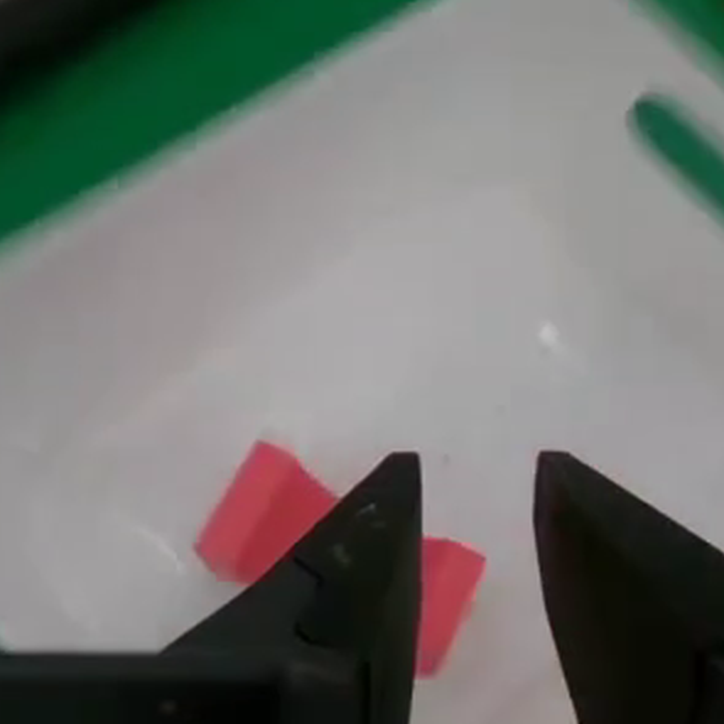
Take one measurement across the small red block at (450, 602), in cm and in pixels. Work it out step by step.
Actual size ~ 2.4 cm
Edge pixels: (448, 650), (454, 540)
Size in pixels = sqrt((454 - 448)**2 + (650 - 540)**2) = 110 px
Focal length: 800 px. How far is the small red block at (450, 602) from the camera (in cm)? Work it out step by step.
Distance from the camera = focal length * actual size / size in pixels = 800 * 2.4 / 110 = 17.5 cm
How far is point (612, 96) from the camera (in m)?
0.20
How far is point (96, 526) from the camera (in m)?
0.19
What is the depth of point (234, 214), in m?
0.17
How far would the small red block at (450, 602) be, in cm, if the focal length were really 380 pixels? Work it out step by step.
Distance from the camera = focal length * actual size / size in pixels = 380 * 2.4 / 110 = 8.3 cm
